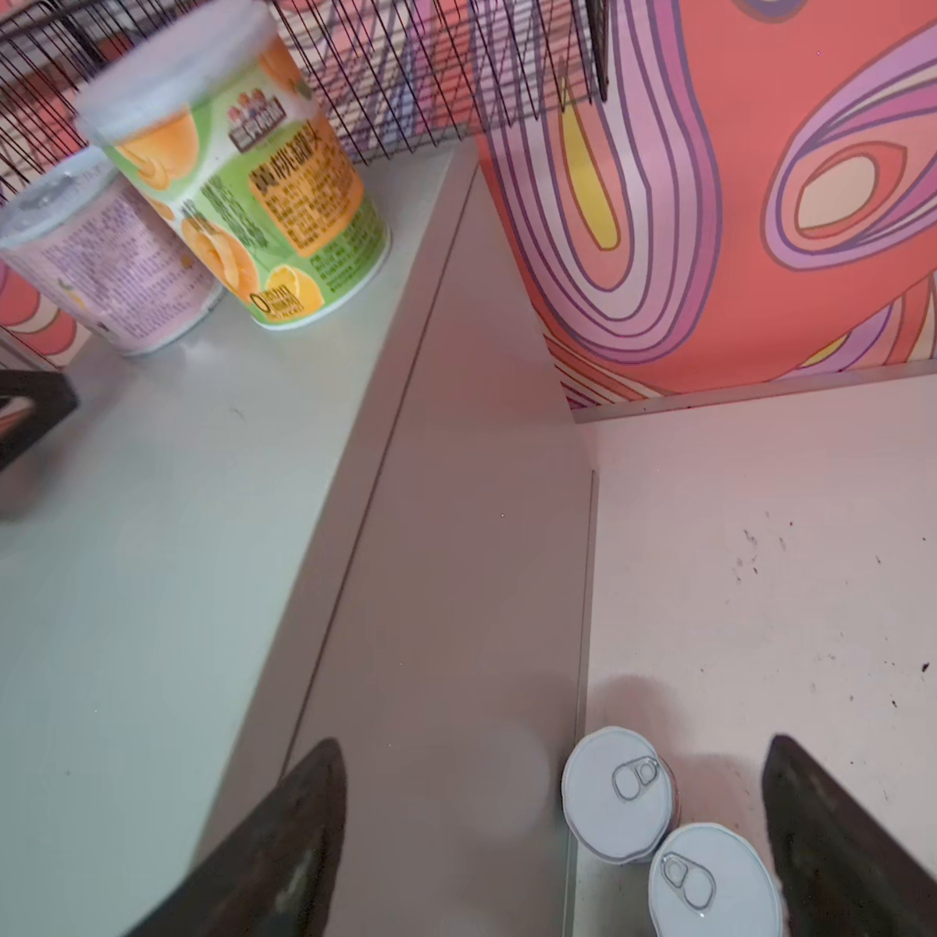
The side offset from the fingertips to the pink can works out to 194 mm left.
